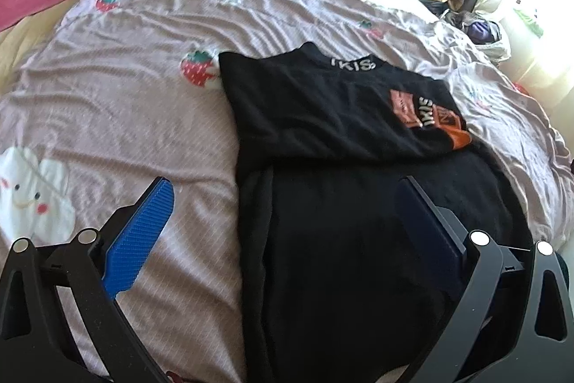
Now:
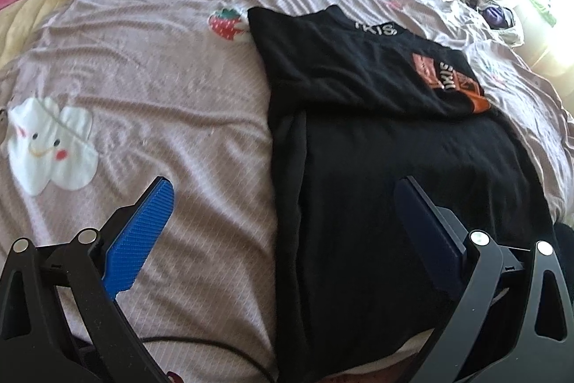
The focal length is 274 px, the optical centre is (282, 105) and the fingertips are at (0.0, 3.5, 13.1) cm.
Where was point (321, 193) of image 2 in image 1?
[286, 252]
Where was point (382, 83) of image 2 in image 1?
[355, 129]
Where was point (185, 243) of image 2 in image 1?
[158, 298]
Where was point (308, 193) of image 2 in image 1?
[272, 253]
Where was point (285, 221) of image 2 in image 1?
[250, 281]
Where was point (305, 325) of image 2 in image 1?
[273, 370]
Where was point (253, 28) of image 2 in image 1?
[223, 75]
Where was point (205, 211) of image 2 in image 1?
[174, 271]
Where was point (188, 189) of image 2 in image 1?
[157, 250]
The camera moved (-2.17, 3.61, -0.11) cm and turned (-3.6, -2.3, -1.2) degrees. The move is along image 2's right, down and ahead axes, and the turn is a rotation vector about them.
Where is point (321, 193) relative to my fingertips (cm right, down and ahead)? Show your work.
Same point in image 1: (286, 252)
Lens distortion: too large to triangulate
Depth ≈ 20.1 cm
Right of the camera ≈ 3.0 cm
Down from the camera ≈ 6.7 cm
From the fingertips = (right, down, depth) − fingertips = (3.0, 6.7, 20.1) − (0.0, 3.5, 13.1) = (3.0, 3.2, 7.0) cm
Between the fingers? no
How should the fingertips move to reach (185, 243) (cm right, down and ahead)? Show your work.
Same point in image 1: (158, 298)
Lens distortion: too large to triangulate
Depth ≈ 16.4 cm
Right of the camera ≈ -6.7 cm
Down from the camera ≈ 9.6 cm
From the fingertips = (right, down, depth) − fingertips = (-6.7, 9.6, 16.4) − (0.0, 3.5, 13.1) = (-6.7, 6.1, 3.3) cm
Between the fingers? no
